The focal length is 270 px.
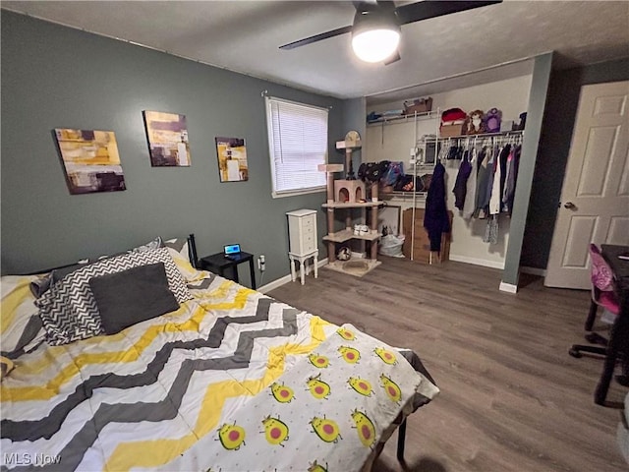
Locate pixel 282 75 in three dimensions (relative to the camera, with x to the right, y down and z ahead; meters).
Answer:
(-0.33, -1.67, 2.79)

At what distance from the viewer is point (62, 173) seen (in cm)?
177

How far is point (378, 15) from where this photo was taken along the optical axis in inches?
50.2

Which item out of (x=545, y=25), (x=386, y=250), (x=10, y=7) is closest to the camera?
(x=10, y=7)

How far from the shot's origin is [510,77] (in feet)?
10.4

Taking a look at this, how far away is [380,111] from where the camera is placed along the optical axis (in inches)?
171

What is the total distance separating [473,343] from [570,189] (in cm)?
208

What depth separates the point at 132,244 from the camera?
2.13 m

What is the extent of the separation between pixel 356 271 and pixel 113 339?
282 cm

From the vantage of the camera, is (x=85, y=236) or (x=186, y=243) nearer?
(x=85, y=236)

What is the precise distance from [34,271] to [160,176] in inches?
40.6

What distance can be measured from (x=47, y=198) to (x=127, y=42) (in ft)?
4.06

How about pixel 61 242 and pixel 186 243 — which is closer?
pixel 61 242

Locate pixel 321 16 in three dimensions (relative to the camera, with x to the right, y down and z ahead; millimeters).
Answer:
(46, -1378, 1683)

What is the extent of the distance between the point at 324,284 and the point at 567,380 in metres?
2.28

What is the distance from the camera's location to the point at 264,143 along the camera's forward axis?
9.99 ft

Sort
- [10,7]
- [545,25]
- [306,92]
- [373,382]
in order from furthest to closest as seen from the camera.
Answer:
[306,92]
[545,25]
[10,7]
[373,382]

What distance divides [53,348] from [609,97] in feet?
15.6

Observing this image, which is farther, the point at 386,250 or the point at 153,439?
the point at 386,250

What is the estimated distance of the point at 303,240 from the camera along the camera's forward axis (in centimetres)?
338

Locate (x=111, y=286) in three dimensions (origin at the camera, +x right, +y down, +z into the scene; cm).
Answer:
(-118, 29, 156)

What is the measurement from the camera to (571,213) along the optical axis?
288cm

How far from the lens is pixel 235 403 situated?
3.35 ft
